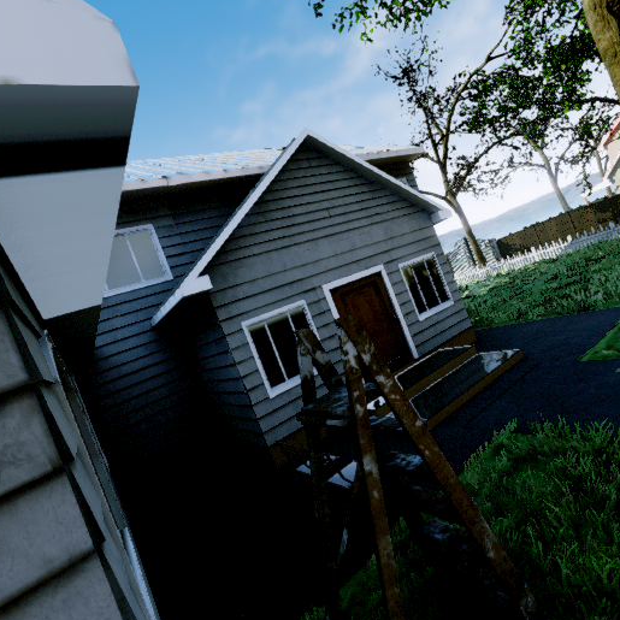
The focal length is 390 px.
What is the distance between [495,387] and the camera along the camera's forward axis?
6327 millimetres

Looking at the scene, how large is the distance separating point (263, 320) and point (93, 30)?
19.4 ft

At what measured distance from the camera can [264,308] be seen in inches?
275

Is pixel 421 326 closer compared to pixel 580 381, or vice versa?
pixel 580 381

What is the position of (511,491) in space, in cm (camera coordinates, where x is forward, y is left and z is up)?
(371, -197, -177)

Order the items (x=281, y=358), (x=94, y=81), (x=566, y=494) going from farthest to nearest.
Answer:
(x=281, y=358) → (x=566, y=494) → (x=94, y=81)

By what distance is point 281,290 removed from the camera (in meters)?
7.20

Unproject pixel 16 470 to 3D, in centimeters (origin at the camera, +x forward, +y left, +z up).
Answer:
(109, 78, -42)

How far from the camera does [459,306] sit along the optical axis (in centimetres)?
951

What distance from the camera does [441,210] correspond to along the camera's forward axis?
948 centimetres

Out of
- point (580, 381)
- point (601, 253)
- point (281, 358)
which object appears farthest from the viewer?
point (601, 253)

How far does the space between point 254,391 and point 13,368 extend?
5638 mm

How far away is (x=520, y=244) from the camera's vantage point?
109 feet

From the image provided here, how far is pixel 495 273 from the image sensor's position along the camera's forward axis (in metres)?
23.6

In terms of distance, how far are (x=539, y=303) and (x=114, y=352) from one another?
434 inches

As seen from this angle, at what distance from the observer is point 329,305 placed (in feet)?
25.0

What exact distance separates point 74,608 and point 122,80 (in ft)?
4.80

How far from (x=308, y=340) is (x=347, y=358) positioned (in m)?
0.53

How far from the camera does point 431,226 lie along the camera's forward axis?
9.57 meters

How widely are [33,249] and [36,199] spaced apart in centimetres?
60

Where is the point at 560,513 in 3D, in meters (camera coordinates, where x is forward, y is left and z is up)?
(3.03, -2.01, -1.63)

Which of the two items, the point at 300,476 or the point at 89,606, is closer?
the point at 89,606

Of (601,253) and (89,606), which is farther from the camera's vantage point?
(601,253)
